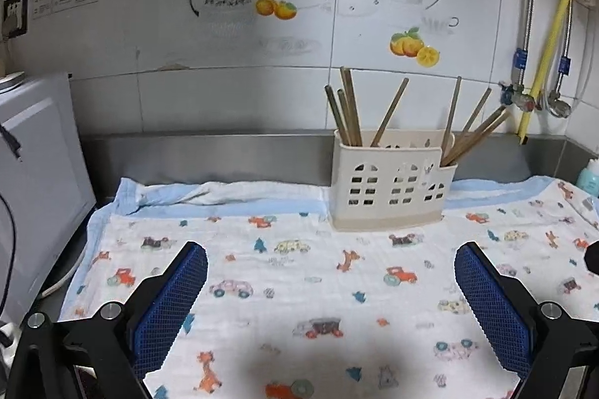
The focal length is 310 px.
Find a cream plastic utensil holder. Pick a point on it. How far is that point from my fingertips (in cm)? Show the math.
Where the fingertips would meet: pixel (330, 238), depth: about 13.1 cm
Cream plastic utensil holder: pixel (395, 184), depth: about 43.9 cm
Forward = object depth - fingertip depth = 43.9 - 13.1 = 30.8 cm
Right of the fingertips: about 9.4 cm
Down from the fingertips: about 0.4 cm
Straight-line distance = sqrt(forward^2 + right^2 + down^2) = sqrt(30.8^2 + 9.4^2 + 0.4^2) = 32.2 cm
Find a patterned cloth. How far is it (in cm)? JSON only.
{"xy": [326, 354], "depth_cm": 27.2}
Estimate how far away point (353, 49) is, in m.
0.488
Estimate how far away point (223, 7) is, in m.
0.420
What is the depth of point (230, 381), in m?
0.229
